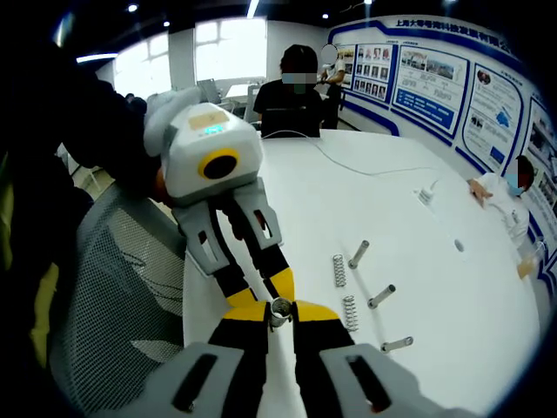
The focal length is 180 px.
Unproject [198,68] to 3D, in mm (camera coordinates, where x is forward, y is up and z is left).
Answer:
(2964, 3480, 1967)

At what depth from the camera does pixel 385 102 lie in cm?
217.2

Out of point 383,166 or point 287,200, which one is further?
point 383,166

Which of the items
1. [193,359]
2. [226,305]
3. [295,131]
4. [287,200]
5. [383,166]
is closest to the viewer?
[193,359]

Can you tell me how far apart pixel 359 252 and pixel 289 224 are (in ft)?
0.462

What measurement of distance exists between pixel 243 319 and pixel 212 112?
0.410ft

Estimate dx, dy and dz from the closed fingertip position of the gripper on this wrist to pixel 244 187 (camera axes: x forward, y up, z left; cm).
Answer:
(3.5, 8.6, 3.7)

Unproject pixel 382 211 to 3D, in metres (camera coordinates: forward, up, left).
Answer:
(0.373, 0.009, -0.229)

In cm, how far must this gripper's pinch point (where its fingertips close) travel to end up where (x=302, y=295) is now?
12.6

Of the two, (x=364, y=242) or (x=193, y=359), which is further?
(x=364, y=242)

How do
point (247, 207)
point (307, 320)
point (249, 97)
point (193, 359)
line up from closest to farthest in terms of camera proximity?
point (193, 359) → point (307, 320) → point (247, 207) → point (249, 97)

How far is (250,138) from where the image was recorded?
0.352 ft

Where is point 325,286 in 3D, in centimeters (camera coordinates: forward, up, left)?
(25.0, -10.4, -6.4)

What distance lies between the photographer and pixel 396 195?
42.1cm

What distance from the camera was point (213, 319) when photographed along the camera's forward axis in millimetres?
207

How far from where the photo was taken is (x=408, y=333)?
18.2 cm

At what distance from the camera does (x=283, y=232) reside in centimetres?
32.1

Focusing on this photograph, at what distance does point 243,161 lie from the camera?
12.2 centimetres

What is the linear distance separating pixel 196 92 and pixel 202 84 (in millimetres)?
2307

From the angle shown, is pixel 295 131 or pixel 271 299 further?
pixel 295 131

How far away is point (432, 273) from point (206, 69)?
4979 millimetres

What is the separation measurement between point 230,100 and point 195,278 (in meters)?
2.059

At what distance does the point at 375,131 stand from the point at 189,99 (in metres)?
3.393

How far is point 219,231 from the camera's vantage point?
154mm

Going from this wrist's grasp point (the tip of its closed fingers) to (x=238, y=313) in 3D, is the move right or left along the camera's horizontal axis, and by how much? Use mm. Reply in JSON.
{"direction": "left", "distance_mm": 26}

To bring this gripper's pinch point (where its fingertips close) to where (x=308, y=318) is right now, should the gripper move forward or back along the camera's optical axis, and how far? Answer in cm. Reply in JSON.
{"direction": "back", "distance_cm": 4.5}

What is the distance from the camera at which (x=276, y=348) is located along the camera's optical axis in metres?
0.184
